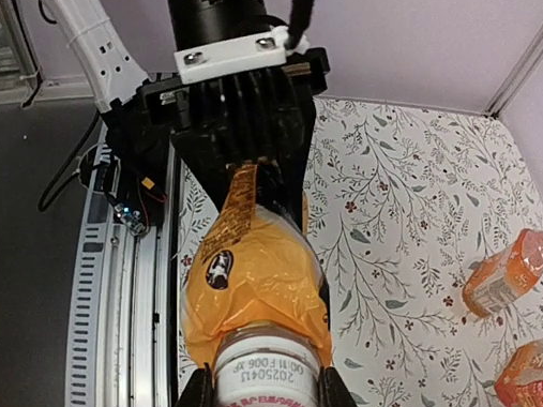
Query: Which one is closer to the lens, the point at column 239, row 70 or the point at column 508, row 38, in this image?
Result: point at column 239, row 70
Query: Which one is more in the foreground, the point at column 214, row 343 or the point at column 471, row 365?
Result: point at column 214, row 343
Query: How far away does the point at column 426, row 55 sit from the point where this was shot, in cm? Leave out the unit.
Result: 64.2
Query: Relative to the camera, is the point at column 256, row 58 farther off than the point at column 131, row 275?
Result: No
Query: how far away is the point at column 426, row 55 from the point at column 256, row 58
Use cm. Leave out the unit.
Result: 66.2
